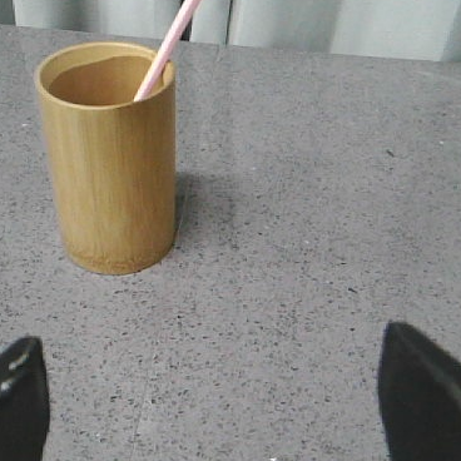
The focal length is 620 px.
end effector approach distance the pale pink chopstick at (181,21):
10.8 in.
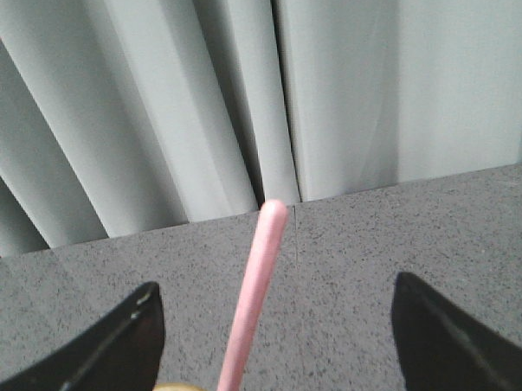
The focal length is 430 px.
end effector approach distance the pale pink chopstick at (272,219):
1.0 in.
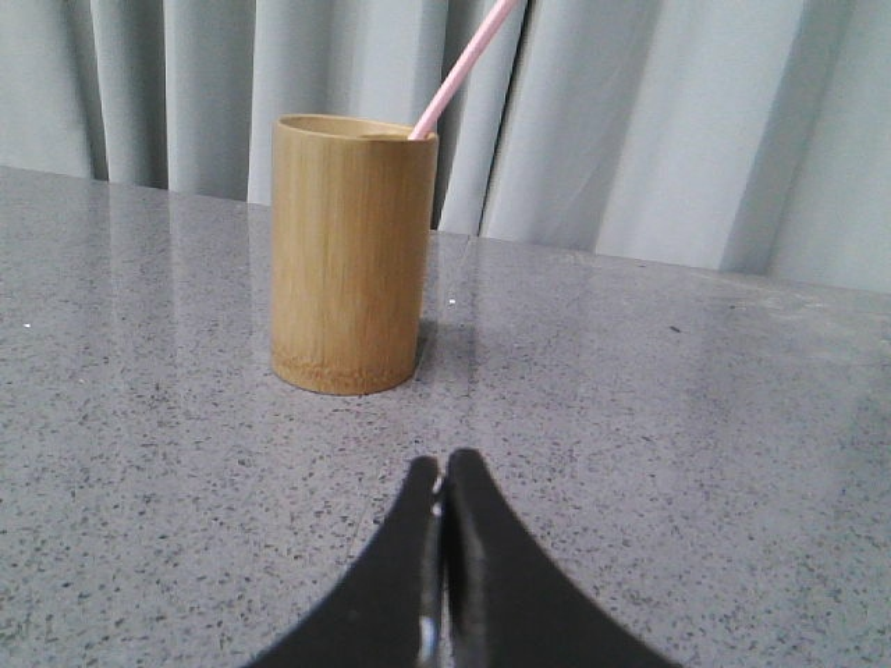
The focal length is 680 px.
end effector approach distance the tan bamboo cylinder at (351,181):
8.2 in.
